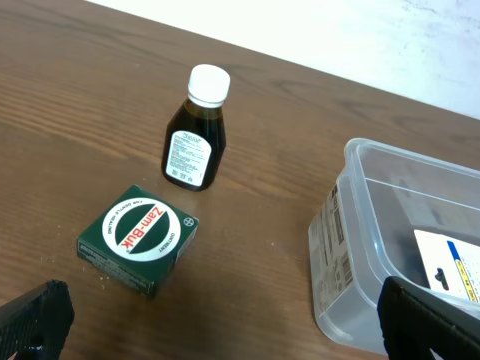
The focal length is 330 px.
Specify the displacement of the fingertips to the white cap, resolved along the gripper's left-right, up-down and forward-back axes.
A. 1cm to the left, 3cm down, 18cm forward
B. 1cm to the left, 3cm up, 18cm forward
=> B.
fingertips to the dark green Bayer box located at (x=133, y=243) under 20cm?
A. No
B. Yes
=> B.
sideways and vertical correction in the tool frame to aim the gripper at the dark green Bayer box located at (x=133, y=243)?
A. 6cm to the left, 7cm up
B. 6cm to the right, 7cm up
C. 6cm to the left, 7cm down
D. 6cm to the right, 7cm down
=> C.
